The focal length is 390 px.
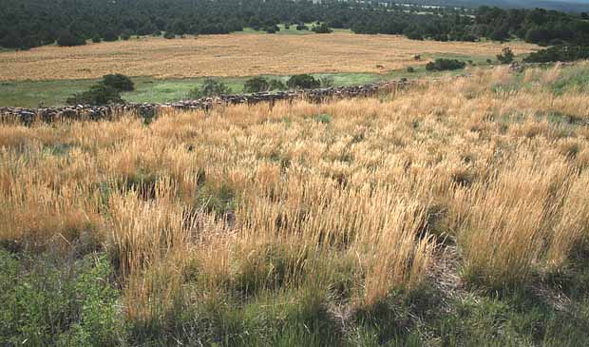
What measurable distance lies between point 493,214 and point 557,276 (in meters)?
0.65

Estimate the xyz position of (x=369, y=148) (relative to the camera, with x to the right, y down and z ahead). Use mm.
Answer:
(1311, -434, 6910)

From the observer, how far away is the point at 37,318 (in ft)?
7.24

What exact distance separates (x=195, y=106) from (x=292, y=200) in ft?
29.4

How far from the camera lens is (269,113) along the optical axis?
35.9 ft

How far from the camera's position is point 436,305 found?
2.75 metres

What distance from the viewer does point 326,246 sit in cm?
324

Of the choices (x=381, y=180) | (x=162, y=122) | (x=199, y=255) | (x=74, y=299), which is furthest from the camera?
(x=162, y=122)

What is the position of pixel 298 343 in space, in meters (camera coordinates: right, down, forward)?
(0.02, 0.94, 2.18)

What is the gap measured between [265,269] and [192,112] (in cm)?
868

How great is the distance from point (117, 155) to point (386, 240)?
14.1 feet

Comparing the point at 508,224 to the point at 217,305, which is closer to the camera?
the point at 217,305

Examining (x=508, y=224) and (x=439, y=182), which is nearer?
(x=508, y=224)

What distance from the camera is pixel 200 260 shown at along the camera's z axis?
286 cm

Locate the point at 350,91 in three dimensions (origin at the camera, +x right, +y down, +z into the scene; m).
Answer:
(2.18, -3.20, 15.41)

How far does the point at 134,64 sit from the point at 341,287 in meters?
64.1

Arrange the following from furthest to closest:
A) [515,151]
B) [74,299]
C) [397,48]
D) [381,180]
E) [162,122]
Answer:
1. [397,48]
2. [162,122]
3. [515,151]
4. [381,180]
5. [74,299]

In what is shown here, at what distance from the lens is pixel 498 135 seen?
7934 millimetres

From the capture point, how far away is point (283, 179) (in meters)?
4.93

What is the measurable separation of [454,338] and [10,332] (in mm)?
2543

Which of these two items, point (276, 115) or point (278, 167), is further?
point (276, 115)

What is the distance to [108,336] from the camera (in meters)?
2.20

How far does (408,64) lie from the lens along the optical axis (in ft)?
168
